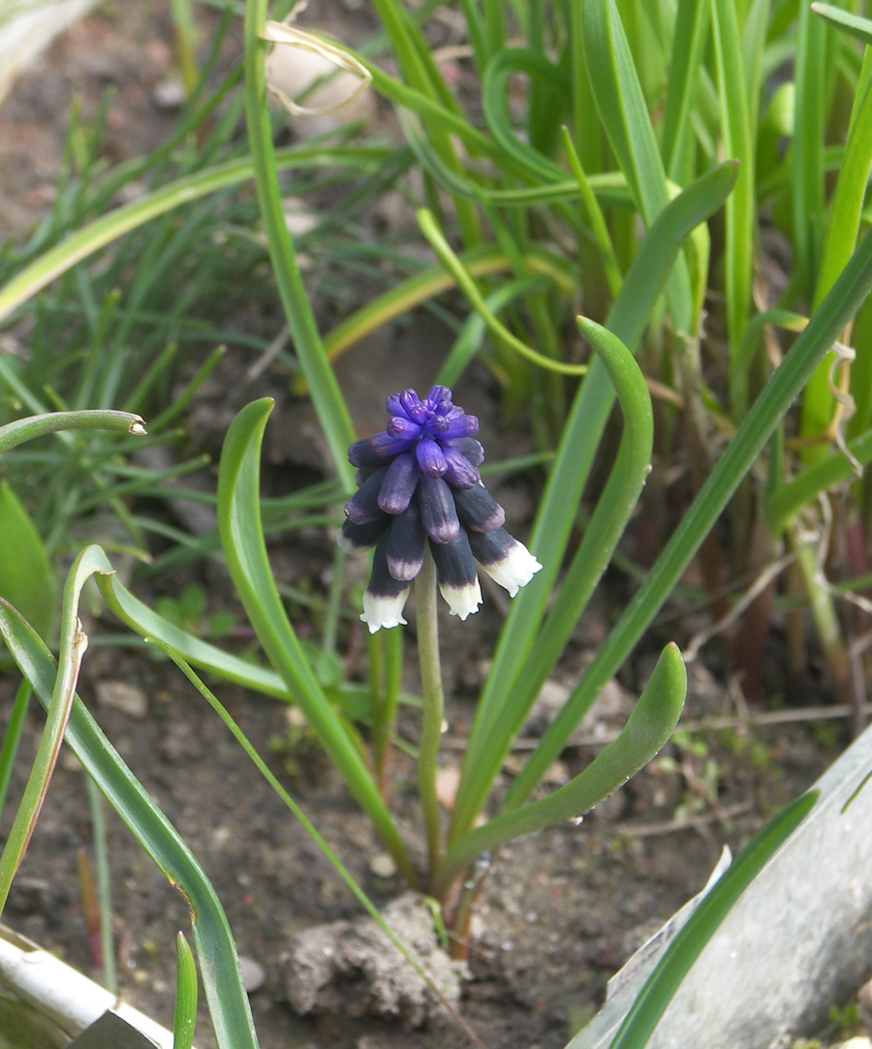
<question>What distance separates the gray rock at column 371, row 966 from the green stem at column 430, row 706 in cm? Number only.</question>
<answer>4</answer>
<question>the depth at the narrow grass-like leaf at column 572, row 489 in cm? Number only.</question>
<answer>21</answer>
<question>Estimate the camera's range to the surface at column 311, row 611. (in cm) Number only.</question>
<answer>28</answer>
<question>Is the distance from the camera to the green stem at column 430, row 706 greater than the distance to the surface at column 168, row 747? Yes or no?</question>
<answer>No.</answer>
